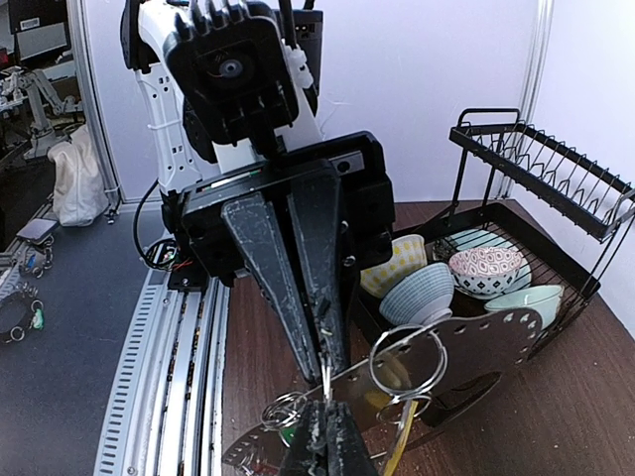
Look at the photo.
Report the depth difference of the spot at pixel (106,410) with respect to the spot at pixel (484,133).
approx. -0.139m
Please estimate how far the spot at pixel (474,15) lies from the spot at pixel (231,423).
approx. 0.860m
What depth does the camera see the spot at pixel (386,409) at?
approx. 0.098m
